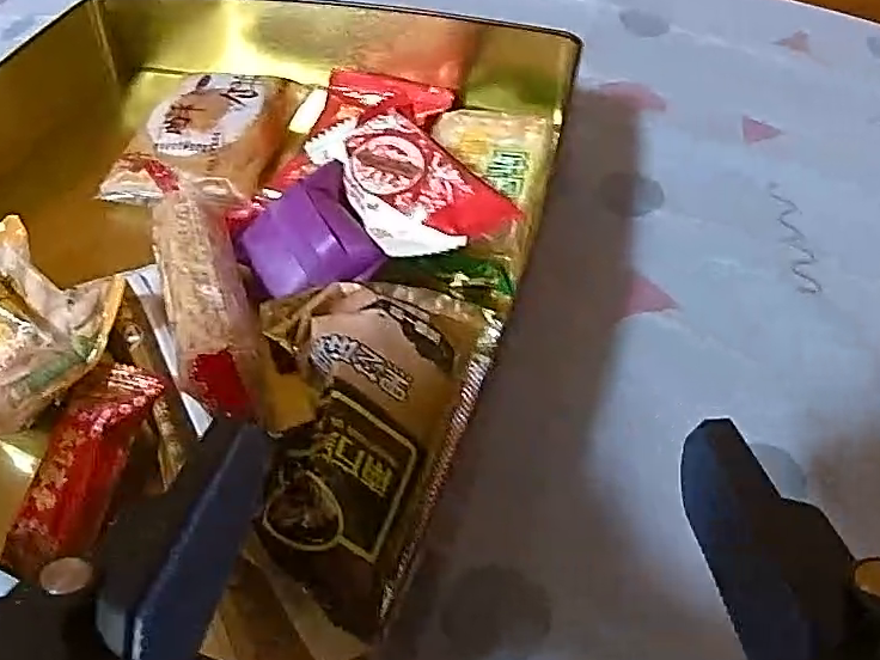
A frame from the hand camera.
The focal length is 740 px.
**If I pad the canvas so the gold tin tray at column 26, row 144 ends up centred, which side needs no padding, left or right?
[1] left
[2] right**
[2]

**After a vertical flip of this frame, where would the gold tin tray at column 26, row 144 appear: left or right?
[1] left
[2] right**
[1]

